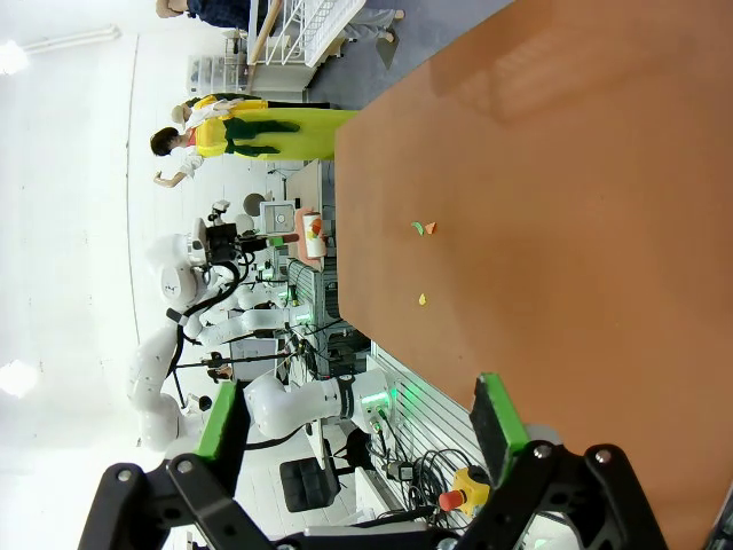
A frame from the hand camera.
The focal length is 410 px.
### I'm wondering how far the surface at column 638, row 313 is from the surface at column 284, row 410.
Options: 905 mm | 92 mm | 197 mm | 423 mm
905 mm

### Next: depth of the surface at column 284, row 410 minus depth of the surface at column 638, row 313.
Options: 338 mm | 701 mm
701 mm

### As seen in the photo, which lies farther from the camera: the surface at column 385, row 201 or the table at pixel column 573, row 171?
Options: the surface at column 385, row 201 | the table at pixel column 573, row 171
the surface at column 385, row 201

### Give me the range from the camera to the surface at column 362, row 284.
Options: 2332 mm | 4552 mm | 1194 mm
1194 mm

